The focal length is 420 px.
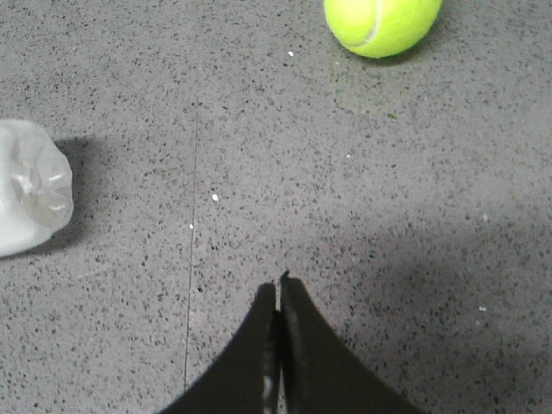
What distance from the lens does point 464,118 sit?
0.253m

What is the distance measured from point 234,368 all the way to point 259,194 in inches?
7.14

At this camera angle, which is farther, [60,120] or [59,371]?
[60,120]

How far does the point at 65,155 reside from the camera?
280 mm

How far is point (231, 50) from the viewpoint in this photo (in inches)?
11.54

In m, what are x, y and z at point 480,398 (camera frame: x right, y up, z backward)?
(0.098, -0.095, -0.202)

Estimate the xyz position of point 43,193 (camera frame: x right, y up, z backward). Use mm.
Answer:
(-126, 2, -234)

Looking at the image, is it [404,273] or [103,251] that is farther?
[103,251]

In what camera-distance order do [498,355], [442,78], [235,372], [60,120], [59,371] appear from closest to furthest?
[235,372], [498,355], [59,371], [442,78], [60,120]

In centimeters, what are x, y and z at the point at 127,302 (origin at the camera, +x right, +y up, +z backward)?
(-8.2, -5.9, -24.0)

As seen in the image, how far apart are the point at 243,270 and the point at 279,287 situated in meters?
0.023

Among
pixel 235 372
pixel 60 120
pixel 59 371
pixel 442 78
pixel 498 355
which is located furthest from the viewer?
pixel 60 120

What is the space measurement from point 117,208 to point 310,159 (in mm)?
121

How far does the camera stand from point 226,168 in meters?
0.261

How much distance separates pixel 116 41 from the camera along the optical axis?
0.309 meters

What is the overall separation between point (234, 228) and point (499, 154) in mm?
157

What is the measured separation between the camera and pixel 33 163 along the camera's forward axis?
0.229 m

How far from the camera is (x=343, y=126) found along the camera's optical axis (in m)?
0.261

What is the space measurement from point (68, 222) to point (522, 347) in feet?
0.827

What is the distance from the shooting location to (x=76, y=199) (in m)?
0.268

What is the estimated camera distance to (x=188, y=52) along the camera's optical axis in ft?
0.975

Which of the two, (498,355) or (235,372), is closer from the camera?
(235,372)

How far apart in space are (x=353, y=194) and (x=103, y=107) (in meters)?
0.178
